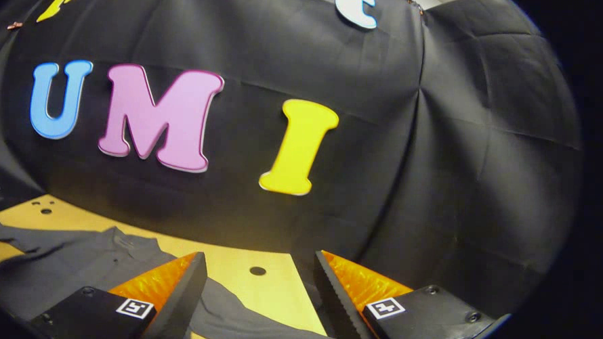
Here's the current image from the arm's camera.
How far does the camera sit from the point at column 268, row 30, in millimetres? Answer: 482
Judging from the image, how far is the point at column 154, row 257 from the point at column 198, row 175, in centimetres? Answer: 32.9
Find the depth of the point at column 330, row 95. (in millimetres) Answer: 589
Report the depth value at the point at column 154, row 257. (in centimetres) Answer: 50.0
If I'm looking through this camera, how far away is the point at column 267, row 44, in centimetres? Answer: 49.6
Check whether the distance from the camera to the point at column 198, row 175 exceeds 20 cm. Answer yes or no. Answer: yes
